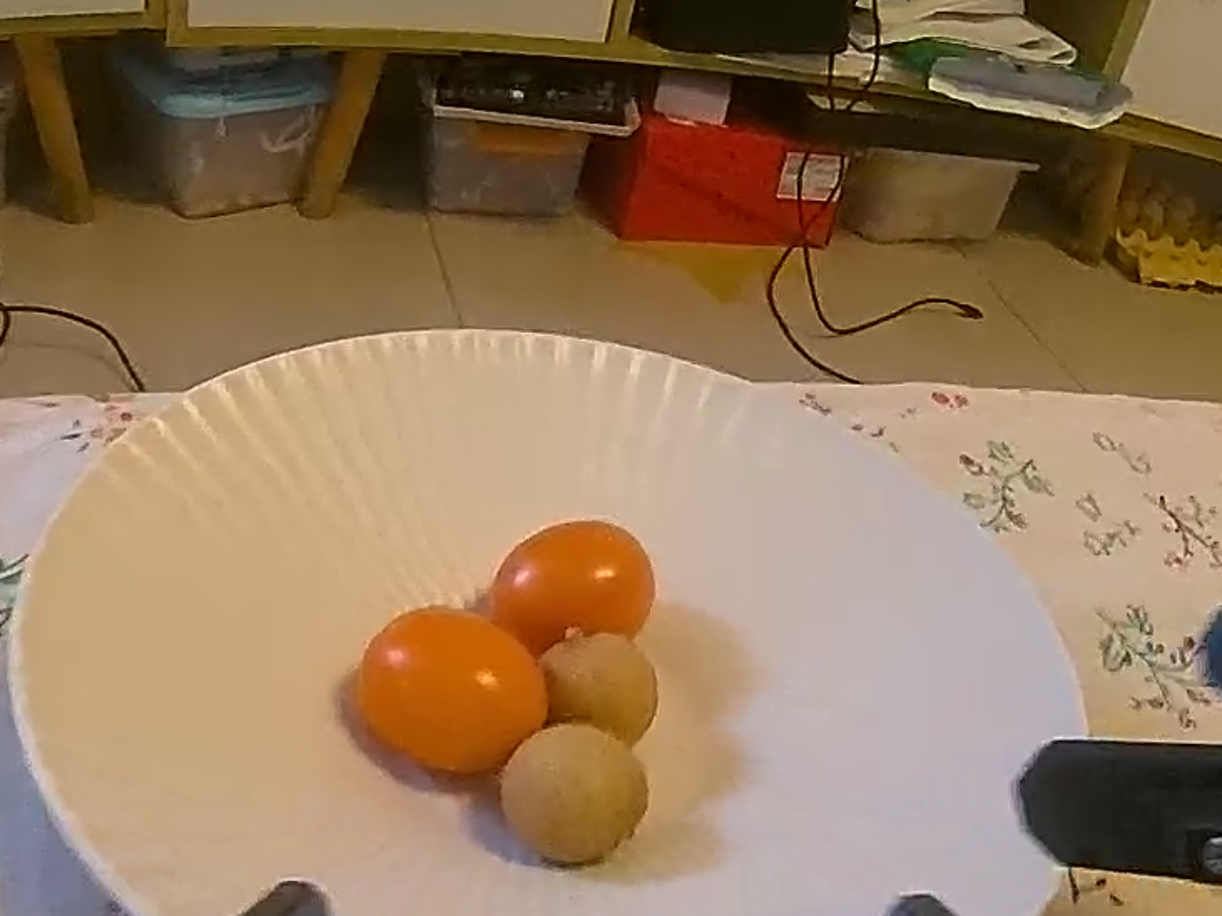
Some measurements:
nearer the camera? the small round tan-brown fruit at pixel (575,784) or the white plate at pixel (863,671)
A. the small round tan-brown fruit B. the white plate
A
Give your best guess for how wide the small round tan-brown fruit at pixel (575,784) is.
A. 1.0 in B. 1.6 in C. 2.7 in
A
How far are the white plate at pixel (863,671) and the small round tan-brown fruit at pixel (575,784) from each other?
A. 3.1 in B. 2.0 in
A
